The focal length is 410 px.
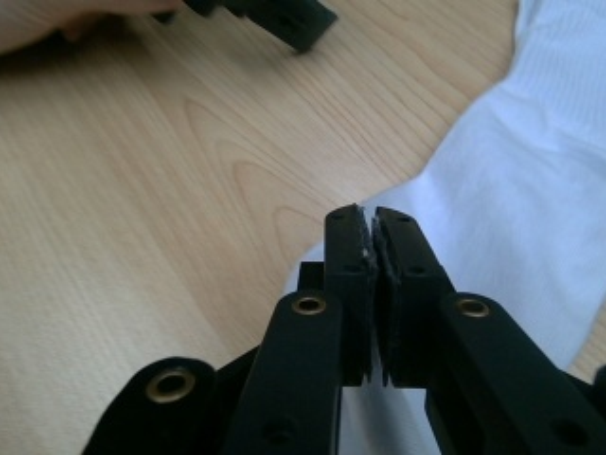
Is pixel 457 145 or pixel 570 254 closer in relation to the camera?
pixel 570 254

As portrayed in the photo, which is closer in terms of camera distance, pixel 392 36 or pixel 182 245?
pixel 182 245

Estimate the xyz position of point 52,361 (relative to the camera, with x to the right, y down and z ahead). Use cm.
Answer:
(-8.5, 4.5, 14.5)

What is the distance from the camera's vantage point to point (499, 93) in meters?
0.181

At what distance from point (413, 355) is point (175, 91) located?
0.175 metres

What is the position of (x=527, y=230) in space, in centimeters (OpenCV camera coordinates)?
(8.5, 0.1, 15.0)

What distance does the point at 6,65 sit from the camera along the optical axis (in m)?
0.215

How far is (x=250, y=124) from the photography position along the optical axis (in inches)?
7.59

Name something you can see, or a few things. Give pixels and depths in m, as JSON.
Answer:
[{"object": "white sock", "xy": [557, 190], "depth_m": 0.160}]

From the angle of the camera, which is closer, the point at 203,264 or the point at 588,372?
the point at 588,372

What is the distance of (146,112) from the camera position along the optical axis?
19.8 cm

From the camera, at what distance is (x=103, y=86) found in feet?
0.678

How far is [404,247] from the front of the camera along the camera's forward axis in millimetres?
88

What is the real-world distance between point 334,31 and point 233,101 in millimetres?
72

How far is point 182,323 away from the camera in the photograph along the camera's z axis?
0.491 ft

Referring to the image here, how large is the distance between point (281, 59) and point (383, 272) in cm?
15.9

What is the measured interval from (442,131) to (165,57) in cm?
14.4

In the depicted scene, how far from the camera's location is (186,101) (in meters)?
0.201
